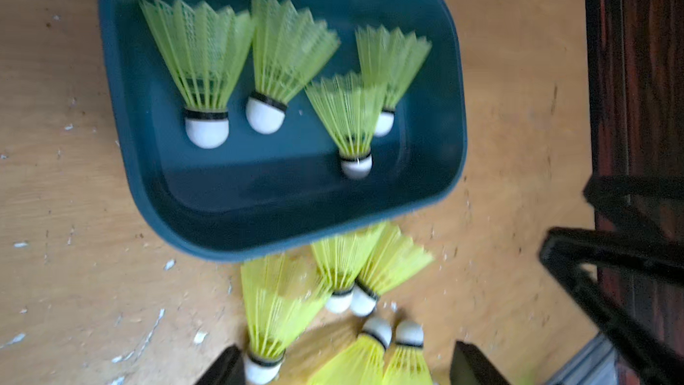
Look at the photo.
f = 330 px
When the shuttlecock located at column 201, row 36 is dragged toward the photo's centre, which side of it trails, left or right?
left
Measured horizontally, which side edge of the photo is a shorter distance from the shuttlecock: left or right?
left
